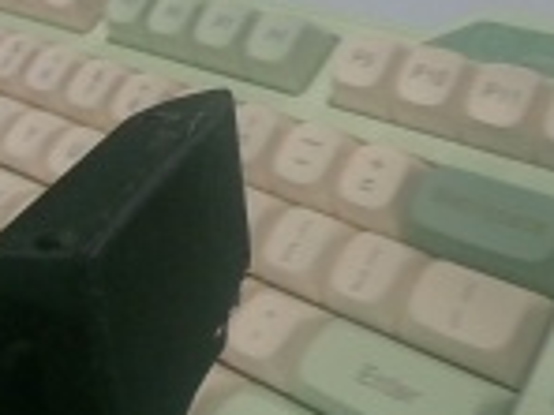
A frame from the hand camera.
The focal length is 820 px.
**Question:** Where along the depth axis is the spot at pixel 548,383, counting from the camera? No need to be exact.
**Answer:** 0.14 meters

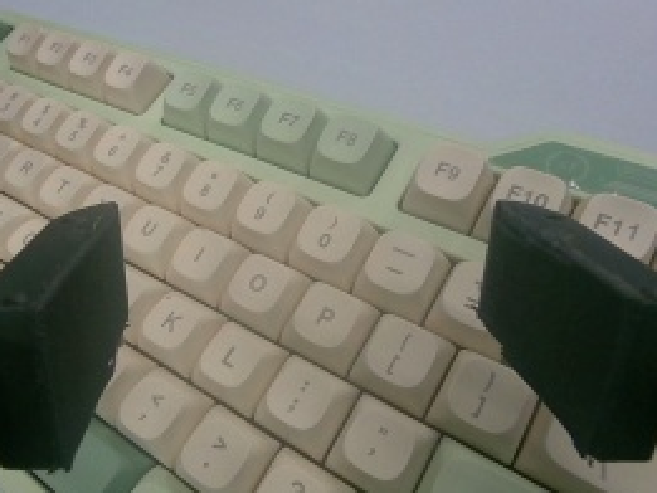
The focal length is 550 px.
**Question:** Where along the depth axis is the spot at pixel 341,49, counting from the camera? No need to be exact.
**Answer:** 0.23 meters

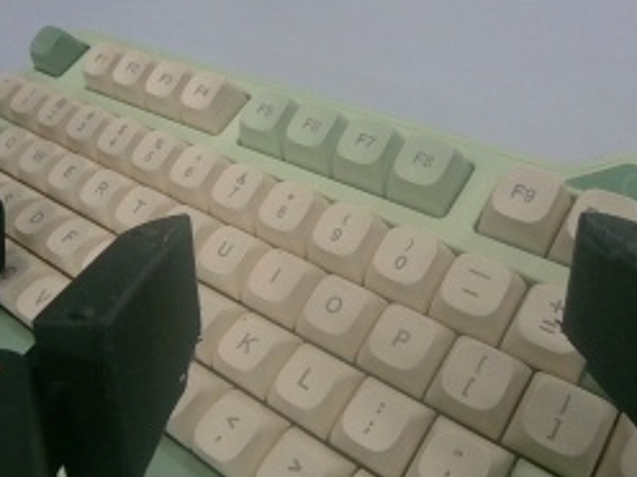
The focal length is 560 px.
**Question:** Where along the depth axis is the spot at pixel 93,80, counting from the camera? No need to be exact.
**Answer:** 0.22 meters

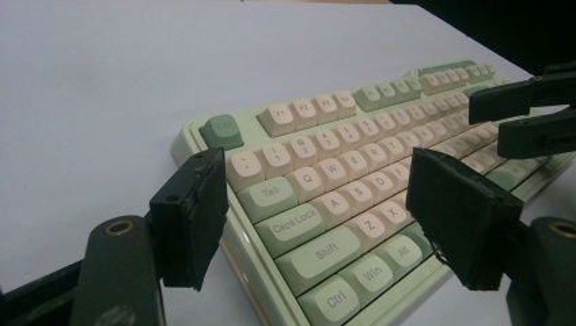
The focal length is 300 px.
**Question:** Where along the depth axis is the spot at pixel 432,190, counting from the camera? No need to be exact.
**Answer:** 0.09 meters

